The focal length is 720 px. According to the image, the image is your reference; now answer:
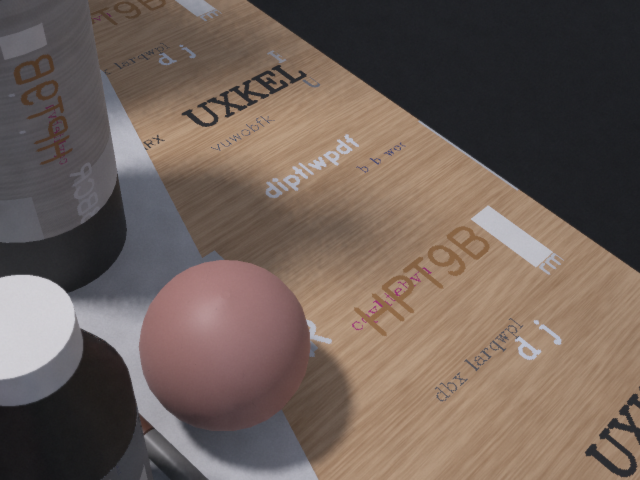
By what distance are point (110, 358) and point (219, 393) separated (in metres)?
0.059

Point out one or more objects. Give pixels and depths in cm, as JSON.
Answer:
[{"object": "ball", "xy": [224, 345], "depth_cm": 25.3}]

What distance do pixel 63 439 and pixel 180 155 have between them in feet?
0.780

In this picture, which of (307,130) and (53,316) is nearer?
(53,316)

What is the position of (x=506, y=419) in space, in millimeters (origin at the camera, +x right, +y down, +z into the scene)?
(82, 78, 316)

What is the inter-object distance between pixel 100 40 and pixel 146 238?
0.173m

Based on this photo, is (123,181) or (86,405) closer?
(86,405)

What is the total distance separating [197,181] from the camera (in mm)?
391

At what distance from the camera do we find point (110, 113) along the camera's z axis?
0.416 metres

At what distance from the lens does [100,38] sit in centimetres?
46.5

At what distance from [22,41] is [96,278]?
0.134 m

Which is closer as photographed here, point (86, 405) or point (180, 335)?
point (86, 405)

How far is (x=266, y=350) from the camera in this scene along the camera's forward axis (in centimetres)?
25.8

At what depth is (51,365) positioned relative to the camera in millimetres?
171

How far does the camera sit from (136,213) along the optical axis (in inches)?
14.54

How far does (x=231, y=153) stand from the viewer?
40.8 centimetres

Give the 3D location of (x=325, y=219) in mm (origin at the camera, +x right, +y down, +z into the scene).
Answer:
(3, -11, 382)

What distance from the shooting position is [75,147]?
11.10 inches
